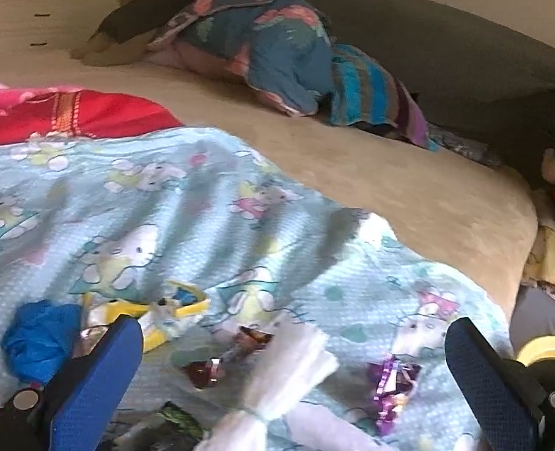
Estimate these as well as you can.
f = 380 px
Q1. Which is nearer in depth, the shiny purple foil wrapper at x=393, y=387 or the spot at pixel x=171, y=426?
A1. spot at pixel x=171, y=426

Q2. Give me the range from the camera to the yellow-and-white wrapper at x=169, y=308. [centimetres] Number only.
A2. 27.0

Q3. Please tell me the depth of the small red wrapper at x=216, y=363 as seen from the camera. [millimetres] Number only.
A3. 238

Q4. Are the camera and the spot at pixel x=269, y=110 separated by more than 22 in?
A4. yes

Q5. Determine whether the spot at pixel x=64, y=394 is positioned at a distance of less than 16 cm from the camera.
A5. yes

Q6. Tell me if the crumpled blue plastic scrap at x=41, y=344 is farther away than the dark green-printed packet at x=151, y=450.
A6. yes

